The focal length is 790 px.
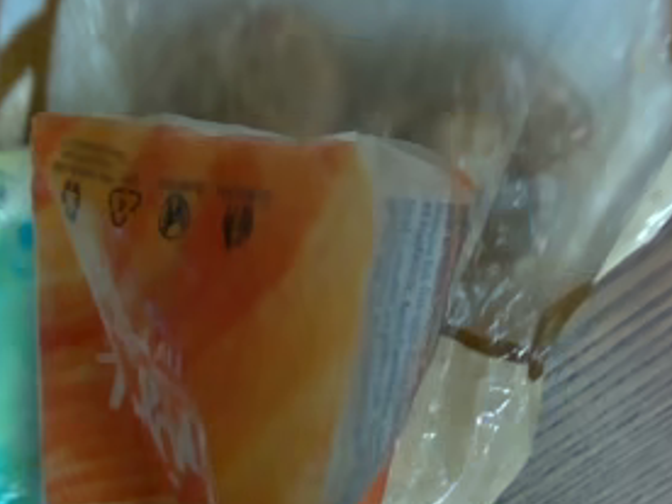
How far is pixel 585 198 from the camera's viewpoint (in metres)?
0.147

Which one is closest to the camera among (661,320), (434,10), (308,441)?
(308,441)

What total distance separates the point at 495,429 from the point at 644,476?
0.076 metres

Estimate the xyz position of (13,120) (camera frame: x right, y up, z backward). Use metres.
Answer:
(-0.065, 0.026, -0.157)

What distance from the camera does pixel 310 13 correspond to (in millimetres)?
137

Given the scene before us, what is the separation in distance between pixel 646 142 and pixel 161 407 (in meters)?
0.109

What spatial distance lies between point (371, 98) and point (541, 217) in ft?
0.121

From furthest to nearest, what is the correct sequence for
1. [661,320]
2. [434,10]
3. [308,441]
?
[661,320] → [434,10] → [308,441]

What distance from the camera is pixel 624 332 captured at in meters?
0.190

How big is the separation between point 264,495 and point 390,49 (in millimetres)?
90

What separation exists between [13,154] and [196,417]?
7.4 centimetres

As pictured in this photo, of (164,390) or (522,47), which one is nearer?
(164,390)

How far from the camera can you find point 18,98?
15.6 cm

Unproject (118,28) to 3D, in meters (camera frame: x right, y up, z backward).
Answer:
(-0.039, 0.039, -0.141)

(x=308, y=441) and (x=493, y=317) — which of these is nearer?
(x=308, y=441)

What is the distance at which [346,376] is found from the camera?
7.2cm

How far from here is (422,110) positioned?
0.456 feet

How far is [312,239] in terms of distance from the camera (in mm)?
70

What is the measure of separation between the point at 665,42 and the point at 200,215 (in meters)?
0.107

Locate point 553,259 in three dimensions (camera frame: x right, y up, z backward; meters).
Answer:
(0.039, -0.002, -0.145)

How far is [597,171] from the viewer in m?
0.148

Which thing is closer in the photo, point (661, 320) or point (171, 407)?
point (171, 407)

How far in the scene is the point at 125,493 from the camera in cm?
9.1
